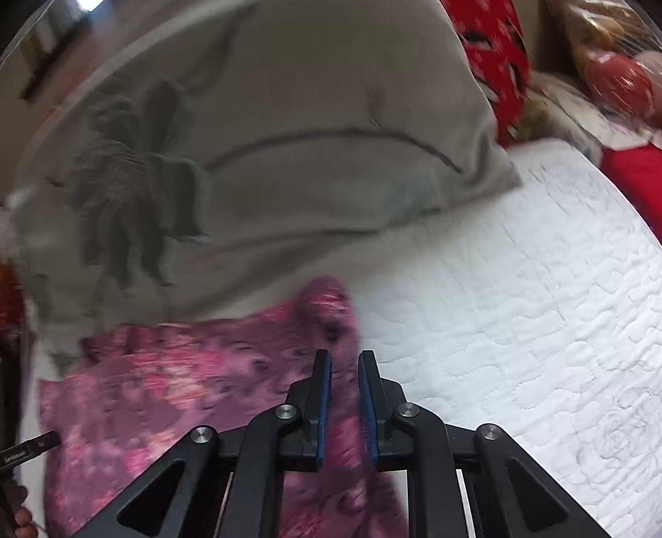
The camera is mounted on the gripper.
Query: Depth estimate for the point at column 413, row 396, please.
Result: 5.1 inches
Query: Depth estimate for the bed cover @ column 534, row 292, please.
Result: 5.5 inches
Query: Depth estimate for the point at column 498, row 344, please.
Result: 5.1 inches
